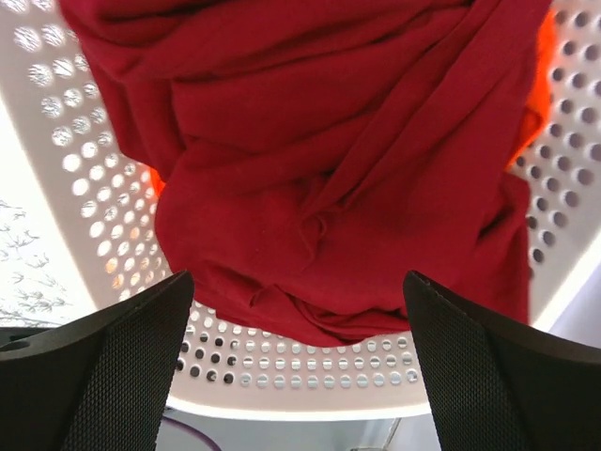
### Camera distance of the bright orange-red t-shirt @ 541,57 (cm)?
15.9 cm

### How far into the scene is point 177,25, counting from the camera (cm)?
13.4 cm

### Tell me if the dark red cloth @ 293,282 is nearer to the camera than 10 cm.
No

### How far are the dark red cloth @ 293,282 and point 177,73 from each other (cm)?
11.2 cm

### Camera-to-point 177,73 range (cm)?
14.4 cm

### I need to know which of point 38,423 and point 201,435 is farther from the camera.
Point 201,435

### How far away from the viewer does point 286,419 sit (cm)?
24.8 cm

